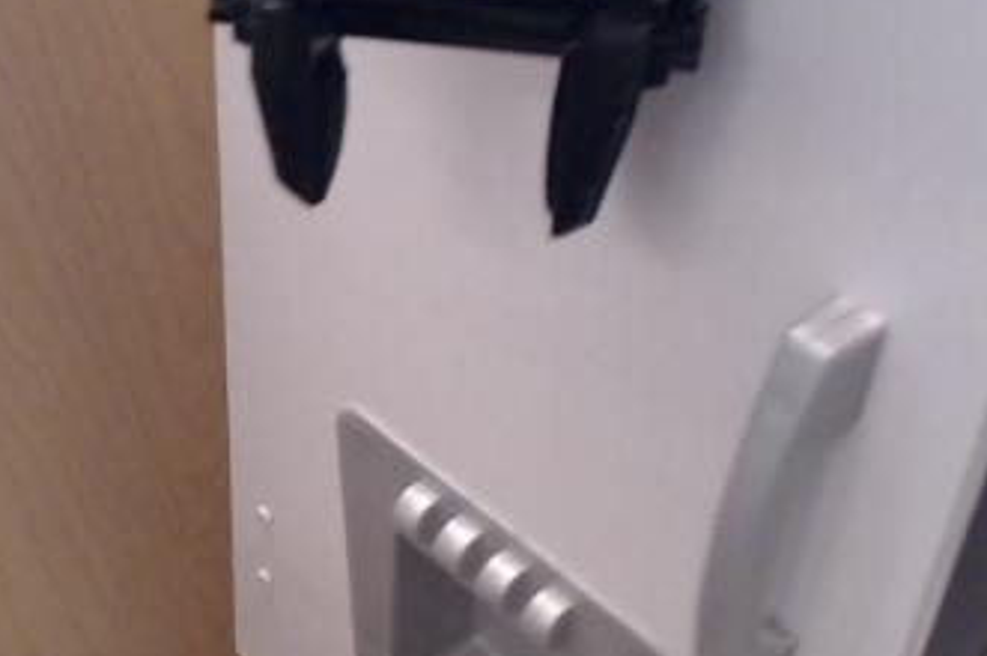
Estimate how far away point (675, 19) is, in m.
0.36
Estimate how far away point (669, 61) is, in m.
0.36
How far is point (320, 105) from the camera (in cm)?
38.6
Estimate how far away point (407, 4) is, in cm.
36.6
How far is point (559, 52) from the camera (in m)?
0.37
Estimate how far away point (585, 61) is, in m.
0.35
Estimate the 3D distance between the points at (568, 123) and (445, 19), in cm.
3.3
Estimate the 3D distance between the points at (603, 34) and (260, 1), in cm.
6.8
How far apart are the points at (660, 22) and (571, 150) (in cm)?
3.0
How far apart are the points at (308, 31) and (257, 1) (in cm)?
1.2
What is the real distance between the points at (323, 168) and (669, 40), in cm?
8.1
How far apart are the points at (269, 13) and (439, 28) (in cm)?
3.5
